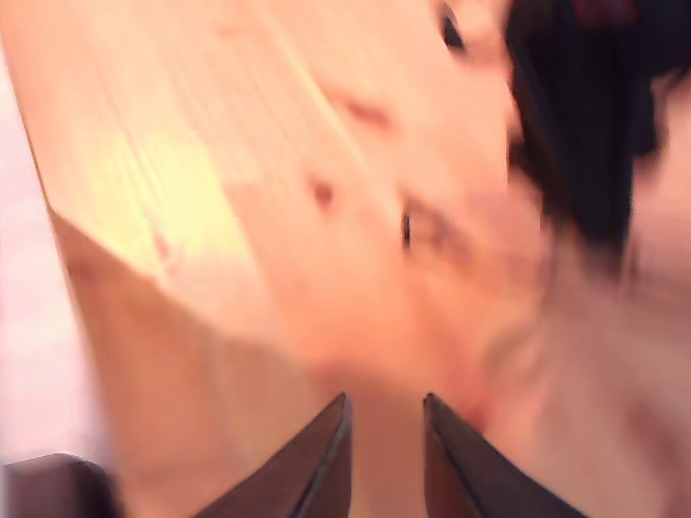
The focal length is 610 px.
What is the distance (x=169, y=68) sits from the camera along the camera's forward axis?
1.358 ft

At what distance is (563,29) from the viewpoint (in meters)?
0.210

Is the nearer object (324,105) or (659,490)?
(659,490)

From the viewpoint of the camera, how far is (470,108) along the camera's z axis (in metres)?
0.451

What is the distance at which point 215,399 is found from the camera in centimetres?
27.0

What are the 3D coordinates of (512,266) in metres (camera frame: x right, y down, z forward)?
(0.099, 0.004, 0.358)

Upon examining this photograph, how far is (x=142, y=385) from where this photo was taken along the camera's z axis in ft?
0.880

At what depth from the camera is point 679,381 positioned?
32.9 centimetres

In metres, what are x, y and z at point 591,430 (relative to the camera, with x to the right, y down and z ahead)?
(0.123, 0.086, 0.298)

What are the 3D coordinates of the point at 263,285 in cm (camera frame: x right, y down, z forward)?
(-4.2, 1.4, 31.6)

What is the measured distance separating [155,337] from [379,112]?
0.747 feet

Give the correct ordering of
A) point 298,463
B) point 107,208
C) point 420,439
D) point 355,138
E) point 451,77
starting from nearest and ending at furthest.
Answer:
1. point 298,463
2. point 420,439
3. point 107,208
4. point 355,138
5. point 451,77

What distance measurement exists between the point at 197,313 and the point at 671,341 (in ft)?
0.872

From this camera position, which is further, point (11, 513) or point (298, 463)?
point (11, 513)

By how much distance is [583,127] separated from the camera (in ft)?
0.691

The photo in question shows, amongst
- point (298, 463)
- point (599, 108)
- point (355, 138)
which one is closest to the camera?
point (298, 463)

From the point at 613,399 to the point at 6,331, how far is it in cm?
29.3

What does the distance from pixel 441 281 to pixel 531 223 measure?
0.086 meters

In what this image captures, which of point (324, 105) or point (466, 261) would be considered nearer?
point (466, 261)

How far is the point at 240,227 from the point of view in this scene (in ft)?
1.108

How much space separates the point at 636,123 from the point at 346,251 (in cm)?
17.3

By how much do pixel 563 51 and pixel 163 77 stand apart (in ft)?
0.907

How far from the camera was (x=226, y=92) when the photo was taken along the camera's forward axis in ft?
1.341
